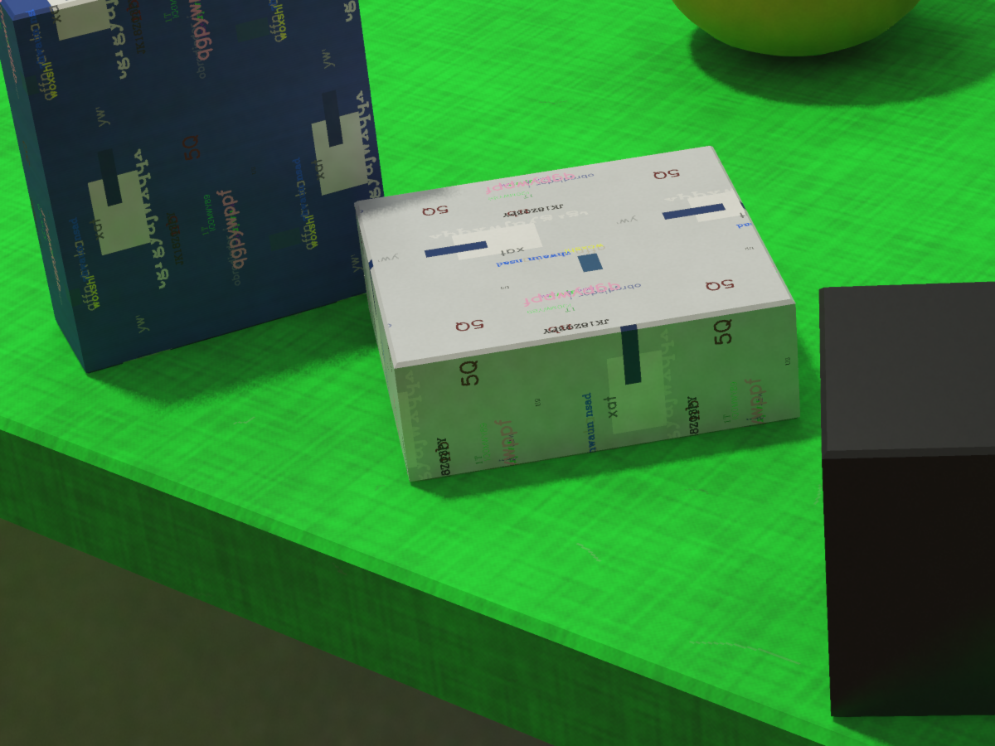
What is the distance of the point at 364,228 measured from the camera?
563mm

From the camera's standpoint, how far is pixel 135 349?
0.579m

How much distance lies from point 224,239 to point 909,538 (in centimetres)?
20.2

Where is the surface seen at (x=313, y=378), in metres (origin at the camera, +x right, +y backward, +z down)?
(-0.040, -0.567, 0.001)

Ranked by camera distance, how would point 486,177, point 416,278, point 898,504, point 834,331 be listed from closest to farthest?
1. point 898,504
2. point 834,331
3. point 416,278
4. point 486,177

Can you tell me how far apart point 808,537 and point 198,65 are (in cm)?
16.6

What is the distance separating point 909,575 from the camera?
1.424 feet

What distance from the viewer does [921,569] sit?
43.3cm

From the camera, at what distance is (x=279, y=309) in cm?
58.9

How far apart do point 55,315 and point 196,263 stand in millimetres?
42

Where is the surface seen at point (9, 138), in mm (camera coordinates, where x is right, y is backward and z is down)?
(-129, -687, -62)

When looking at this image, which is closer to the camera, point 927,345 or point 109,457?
point 927,345

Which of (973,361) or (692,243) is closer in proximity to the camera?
(973,361)

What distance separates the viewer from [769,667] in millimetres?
466

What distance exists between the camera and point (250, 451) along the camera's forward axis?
0.544 metres

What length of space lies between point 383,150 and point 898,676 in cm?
26.0

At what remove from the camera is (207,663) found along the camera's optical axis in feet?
4.070

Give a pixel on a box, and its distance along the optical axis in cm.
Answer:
[575,312], 52.3 cm
